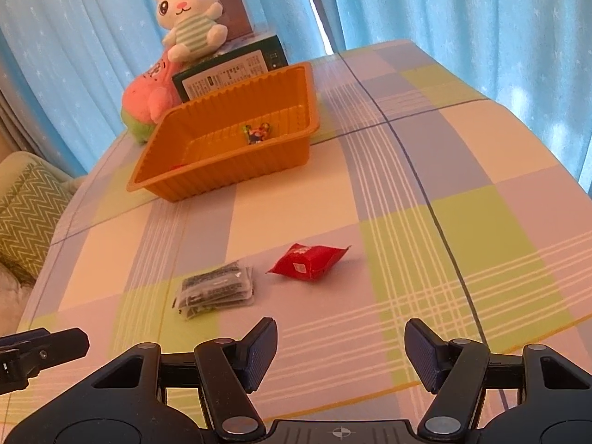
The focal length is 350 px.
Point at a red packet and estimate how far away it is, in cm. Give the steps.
Location: (308, 263)
Endpoints: (305, 281), (308, 246)
Apparent size = √((308 − 305)² + (281 − 246)²) = 35 px
True size ≈ 3.0 cm
Distance from the camera = focal length × true size / apparent size = 350 × 3.0 / 35 = 30.0 cm
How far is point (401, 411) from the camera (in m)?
0.215
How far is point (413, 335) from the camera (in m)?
0.120
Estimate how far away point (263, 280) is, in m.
0.323
